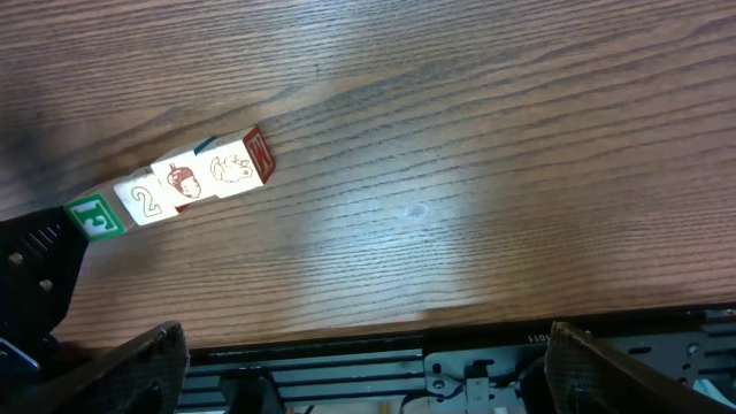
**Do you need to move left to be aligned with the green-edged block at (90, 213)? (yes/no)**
Yes

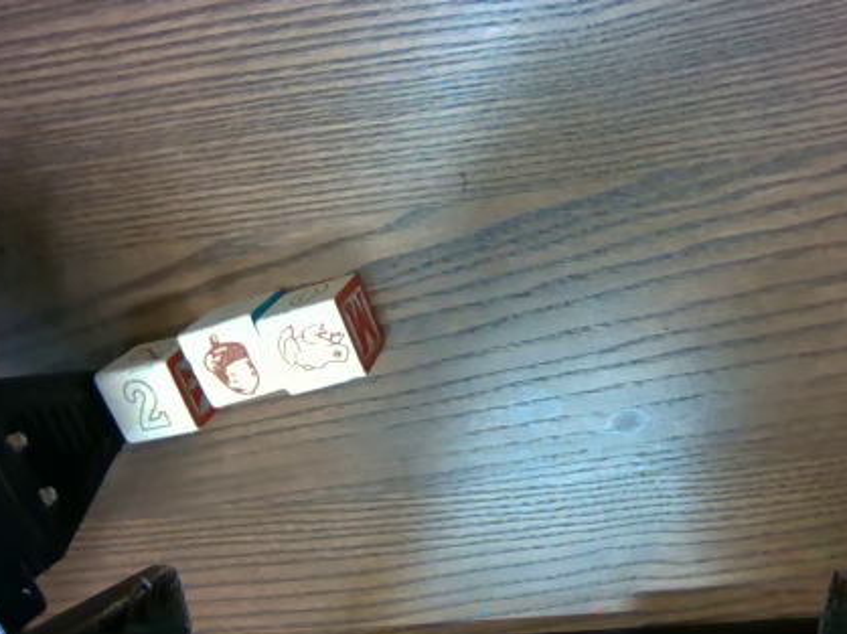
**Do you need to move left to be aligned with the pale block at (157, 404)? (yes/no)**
Yes

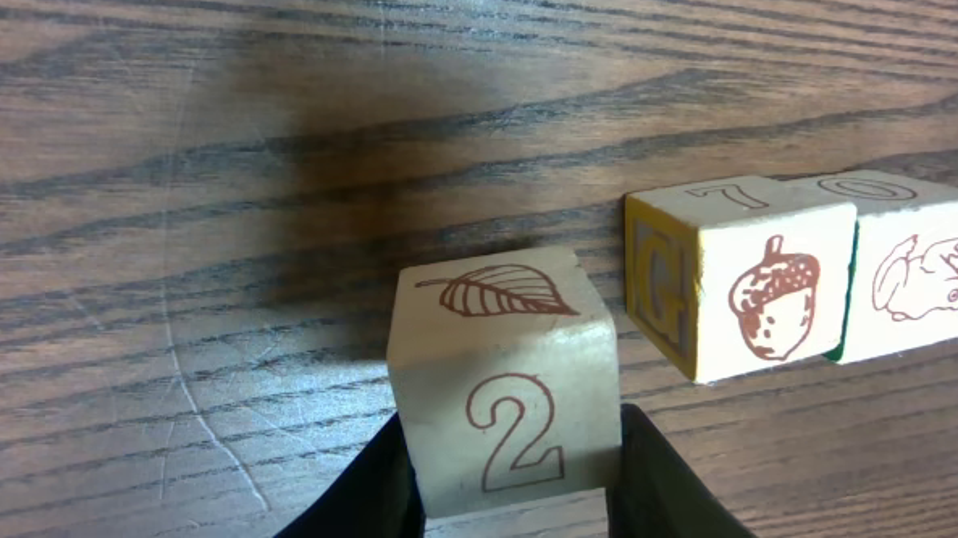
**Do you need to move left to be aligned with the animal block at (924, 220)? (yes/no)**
No

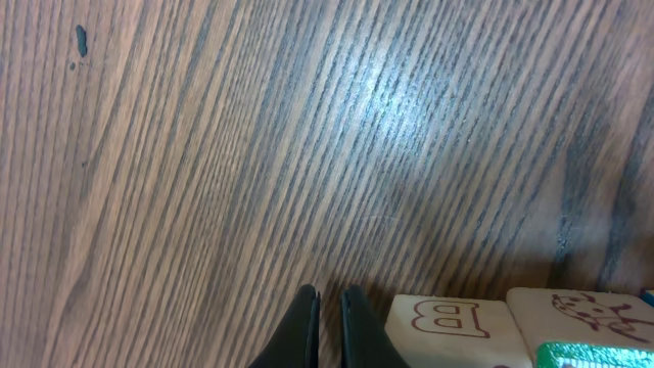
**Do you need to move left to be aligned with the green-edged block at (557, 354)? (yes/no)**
No

